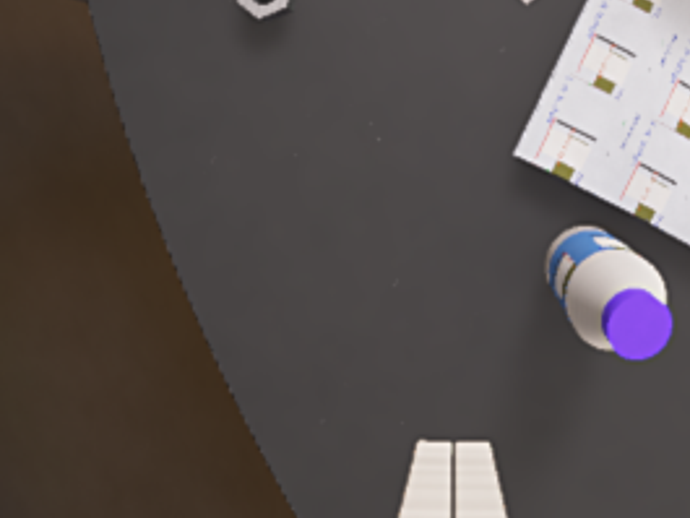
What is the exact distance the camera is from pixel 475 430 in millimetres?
383

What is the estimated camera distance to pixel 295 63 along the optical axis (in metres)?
0.353

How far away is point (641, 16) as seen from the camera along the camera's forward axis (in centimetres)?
28.9

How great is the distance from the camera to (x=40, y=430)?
0.473 m

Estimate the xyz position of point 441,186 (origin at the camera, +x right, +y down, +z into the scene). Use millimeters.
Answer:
(58, -45, 352)

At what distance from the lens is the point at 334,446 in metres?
0.405

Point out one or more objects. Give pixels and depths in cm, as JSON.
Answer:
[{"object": "bottle", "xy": [607, 292], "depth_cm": 24.4}]

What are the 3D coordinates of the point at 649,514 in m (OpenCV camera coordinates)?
(0.229, 0.198, 0.372)

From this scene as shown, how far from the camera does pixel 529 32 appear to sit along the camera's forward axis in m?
0.321

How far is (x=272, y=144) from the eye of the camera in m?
0.367

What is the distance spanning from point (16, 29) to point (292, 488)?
0.594 metres

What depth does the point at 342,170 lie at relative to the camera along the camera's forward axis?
1.187ft
